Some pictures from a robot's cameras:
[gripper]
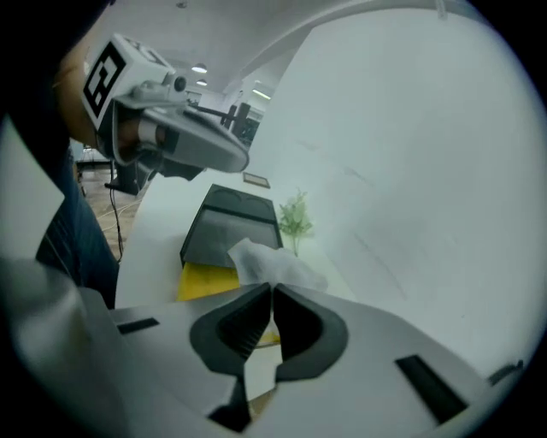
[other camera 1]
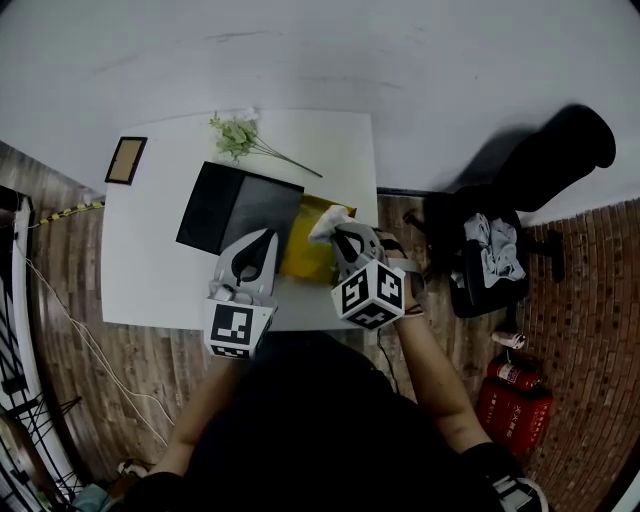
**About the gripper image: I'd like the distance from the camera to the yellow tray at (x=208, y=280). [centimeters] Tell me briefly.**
Approximately 22.9 centimeters.

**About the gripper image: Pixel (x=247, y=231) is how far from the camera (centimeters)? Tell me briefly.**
30.8 centimeters or so.

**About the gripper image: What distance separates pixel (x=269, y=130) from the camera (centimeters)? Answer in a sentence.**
Pixel (x=269, y=130) sits about 86.1 centimeters away.

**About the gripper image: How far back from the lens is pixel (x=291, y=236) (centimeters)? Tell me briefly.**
Approximately 46.4 centimeters.

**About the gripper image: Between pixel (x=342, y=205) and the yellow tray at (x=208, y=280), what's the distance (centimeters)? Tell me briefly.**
~46.0 centimeters

